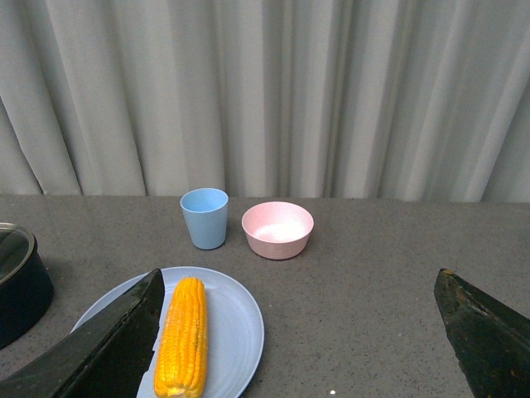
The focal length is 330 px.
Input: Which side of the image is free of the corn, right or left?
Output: right
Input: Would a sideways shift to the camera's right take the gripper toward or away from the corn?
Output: away from
